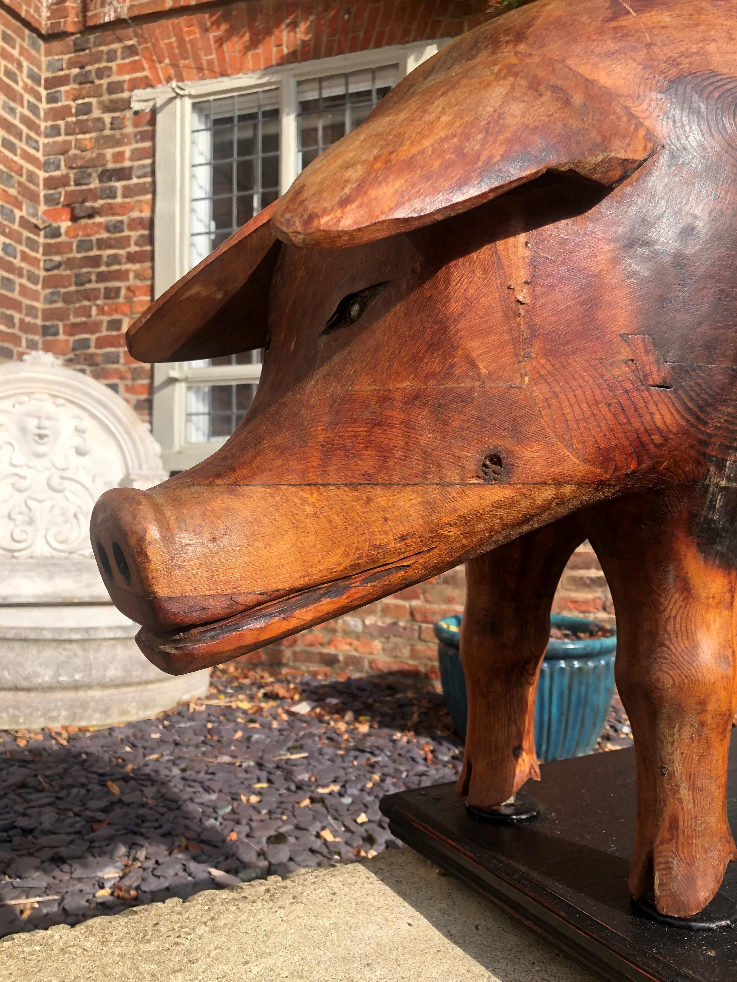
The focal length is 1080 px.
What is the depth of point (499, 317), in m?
1.039
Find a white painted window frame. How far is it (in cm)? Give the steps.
Position in the image: (178, 206)
Edge pixels: (163, 463), (275, 68)
Apparent size = √((275 − 163)² + (463 − 68)²) = 411 px
Physical size ≈ 133.4 cm
Depth = focal length × physical size ÷ apparent size = 1080 × 133.4 ÷ 411 = 350.5 cm
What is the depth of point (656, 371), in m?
1.070
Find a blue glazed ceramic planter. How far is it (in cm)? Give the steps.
Position in the image: (557, 686)
Edge pixels: (441, 667), (610, 698)
Apparent size = √((610 − 441)² + (698 − 667)²) = 172 px
Physical size ≈ 37.5 cm
Depth = focal length × physical size ÷ apparent size = 1080 × 37.5 ÷ 172 = 235.5 cm
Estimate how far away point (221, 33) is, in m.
3.437
